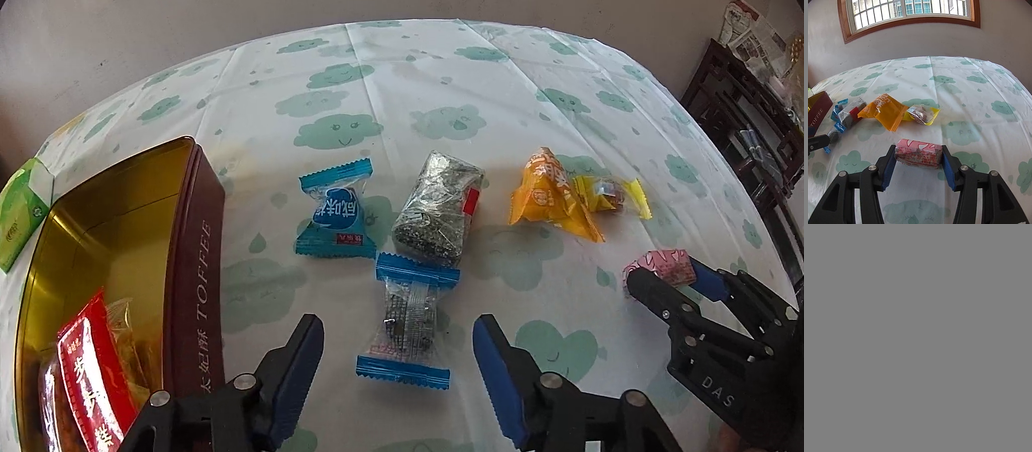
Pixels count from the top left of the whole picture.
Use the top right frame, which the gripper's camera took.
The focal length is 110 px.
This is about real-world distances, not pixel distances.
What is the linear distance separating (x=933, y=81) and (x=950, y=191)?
237 millimetres

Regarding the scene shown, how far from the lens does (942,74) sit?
0.290 meters

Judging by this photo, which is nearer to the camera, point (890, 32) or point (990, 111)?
point (990, 111)

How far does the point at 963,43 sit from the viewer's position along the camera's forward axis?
0.853m

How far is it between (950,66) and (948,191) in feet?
1.147

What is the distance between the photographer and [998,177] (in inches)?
2.08

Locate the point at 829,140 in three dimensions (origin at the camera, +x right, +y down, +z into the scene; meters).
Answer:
(-0.142, 0.041, 0.115)

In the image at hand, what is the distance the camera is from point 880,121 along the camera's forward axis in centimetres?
14.6

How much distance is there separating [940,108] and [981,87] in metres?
0.146

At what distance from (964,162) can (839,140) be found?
0.210 m

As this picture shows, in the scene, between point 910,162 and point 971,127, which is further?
point 971,127

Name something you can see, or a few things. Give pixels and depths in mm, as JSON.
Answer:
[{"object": "pink-and-red wrapped snack", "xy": [920, 155], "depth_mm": 98}, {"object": "cloud-print cloth", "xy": [972, 89], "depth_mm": 225}]

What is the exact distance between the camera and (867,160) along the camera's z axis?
0.403 feet

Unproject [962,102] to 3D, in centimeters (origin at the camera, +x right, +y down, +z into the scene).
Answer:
(8.3, -1.9, 19.4)

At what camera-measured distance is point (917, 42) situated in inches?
35.86

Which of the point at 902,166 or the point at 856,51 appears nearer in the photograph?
the point at 902,166

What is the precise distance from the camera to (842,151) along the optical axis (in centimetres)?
13.2

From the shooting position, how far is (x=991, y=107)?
17.9 centimetres
